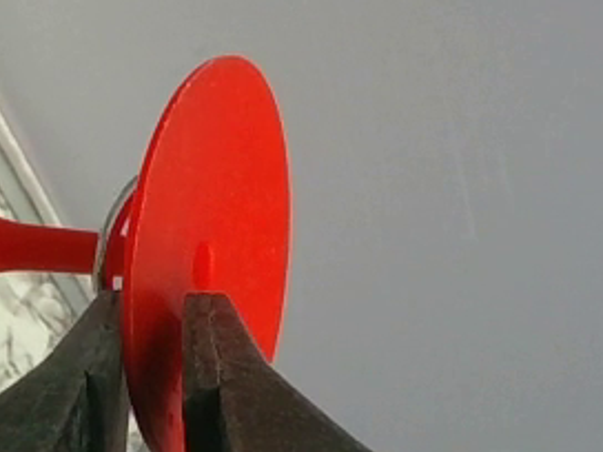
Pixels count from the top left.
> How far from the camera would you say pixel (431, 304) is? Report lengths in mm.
554 millimetres.
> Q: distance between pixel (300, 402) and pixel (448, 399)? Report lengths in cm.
53.7 centimetres.
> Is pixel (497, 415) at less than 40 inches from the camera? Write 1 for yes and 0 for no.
1
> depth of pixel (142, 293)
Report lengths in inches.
5.1 inches.
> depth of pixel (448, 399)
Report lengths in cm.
61.5 centimetres.
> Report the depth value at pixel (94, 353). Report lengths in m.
0.109 metres.
